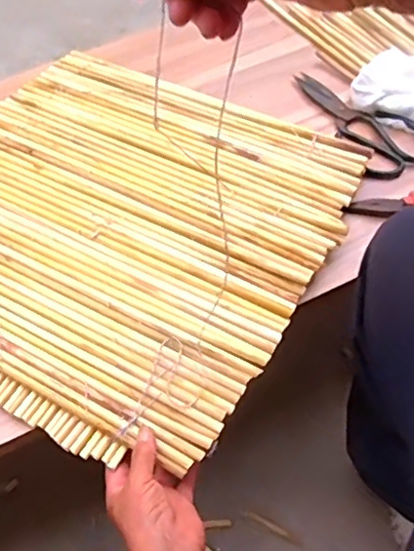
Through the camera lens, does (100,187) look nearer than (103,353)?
No

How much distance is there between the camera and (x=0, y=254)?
58.2 cm

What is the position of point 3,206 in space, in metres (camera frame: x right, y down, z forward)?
(-0.231, -0.078, 0.616)

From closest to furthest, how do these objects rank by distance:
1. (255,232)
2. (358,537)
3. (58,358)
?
(58,358)
(255,232)
(358,537)

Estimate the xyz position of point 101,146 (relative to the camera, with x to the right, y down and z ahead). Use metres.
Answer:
(-0.129, -0.156, 0.675)

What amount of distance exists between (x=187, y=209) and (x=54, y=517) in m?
0.455

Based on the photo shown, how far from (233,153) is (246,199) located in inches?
2.71

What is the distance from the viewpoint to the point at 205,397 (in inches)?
20.09

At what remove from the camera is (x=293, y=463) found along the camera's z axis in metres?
0.747

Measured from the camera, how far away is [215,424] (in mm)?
498

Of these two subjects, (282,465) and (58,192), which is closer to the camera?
(58,192)

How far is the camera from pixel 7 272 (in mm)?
571

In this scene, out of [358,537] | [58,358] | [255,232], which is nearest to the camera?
[58,358]

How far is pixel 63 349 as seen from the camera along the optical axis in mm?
529

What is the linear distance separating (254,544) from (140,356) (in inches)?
13.19

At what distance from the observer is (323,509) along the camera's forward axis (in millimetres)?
721

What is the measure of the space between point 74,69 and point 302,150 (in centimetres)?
32.3

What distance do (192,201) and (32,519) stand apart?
47.2cm

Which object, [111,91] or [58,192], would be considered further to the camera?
[111,91]

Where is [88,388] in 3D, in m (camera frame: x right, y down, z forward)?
(-0.109, 0.104, 0.508)

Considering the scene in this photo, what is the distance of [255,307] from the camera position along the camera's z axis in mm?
563

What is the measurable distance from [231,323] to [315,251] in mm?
122

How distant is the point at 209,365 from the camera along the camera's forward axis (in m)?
0.527
